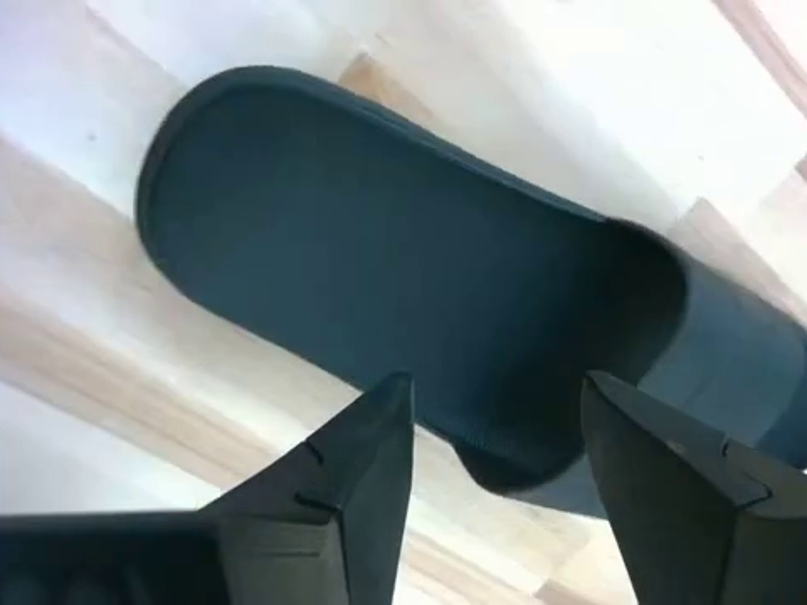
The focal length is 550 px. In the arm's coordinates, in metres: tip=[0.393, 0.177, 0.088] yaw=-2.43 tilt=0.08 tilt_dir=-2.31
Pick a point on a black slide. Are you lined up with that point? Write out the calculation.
Black slide: at (358, 242)
Going straight down, the gripper lands at: (471, 272)
Offset right in the picture ≈ -0.036 m
Offset up in the picture ≈ 0.011 m
Picture right, in the arm's axes = (cos(yaw), sin(yaw)) = (cos(-2.43), sin(-2.43)) = (-0.757, -0.653)
Picture up, in the arm's axes = (-sin(yaw), cos(yaw)) = (0.653, -0.757)
Move = offset right × picture right + offset up × picture up = -0.036 × (-0.757, -0.653) + 0.011 × (0.653, -0.757) = (0.034, 0.015) m
New position = tip + move = (0.393, 0.177) + (0.034, 0.015) = (0.427, 0.192) m
Distance to move = √(0.034² + 0.015²) = 0.037 m
Lined up (within 0.02 m)? 0.037 ≥ 0.02, so no
